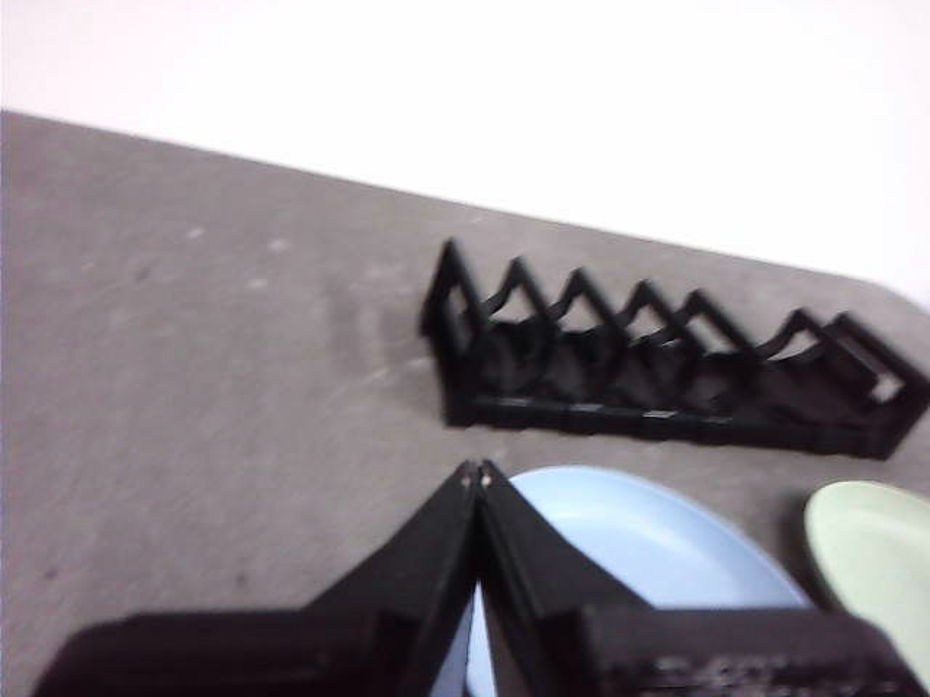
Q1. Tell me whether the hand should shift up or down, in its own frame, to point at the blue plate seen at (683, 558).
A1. For pointing at the blue plate seen at (683, 558), the required vertical shift in gripper coordinates is down.

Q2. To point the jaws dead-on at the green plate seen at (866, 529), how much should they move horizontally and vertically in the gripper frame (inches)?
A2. You'd move 10.5 inches to the right and 8.0 inches down.

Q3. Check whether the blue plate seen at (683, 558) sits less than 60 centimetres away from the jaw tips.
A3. yes

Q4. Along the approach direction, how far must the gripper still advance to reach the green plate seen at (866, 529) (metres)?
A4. Still 0.277 metres.

